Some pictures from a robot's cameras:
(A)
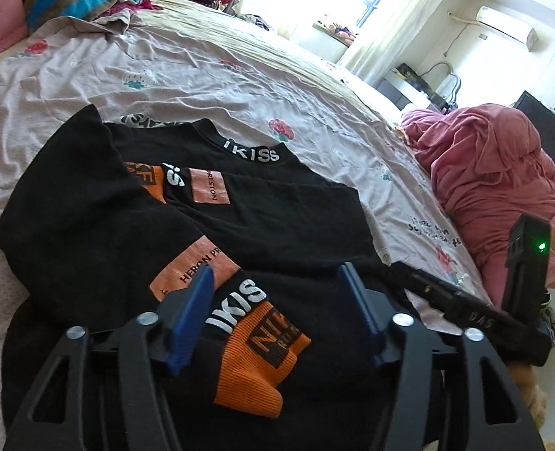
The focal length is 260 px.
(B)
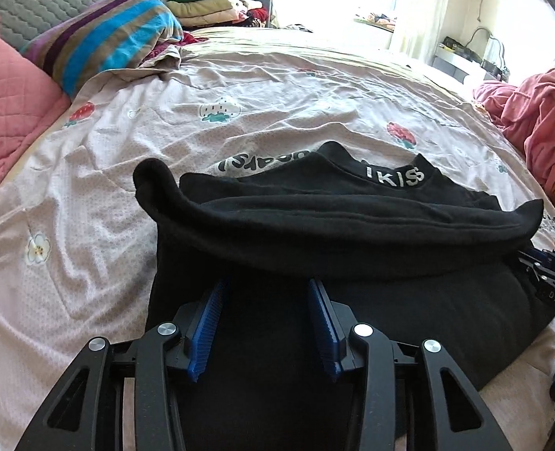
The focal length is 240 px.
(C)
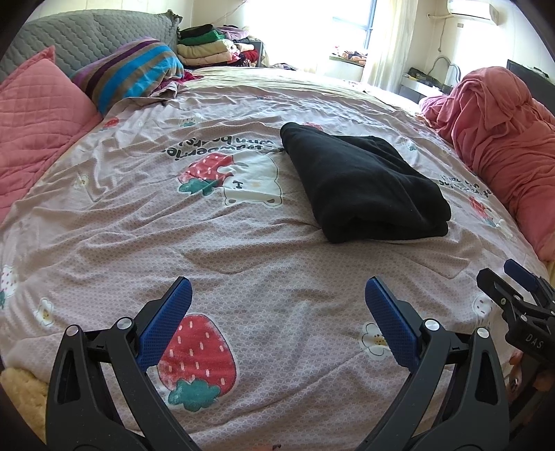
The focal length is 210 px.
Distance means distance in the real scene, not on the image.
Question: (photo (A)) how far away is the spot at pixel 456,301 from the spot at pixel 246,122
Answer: 41.1 centimetres

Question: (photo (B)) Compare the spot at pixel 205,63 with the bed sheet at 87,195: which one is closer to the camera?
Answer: The bed sheet at 87,195

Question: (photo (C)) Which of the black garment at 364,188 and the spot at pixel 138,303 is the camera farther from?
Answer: The black garment at 364,188

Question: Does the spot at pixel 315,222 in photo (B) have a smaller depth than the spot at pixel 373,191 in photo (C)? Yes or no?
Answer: Yes

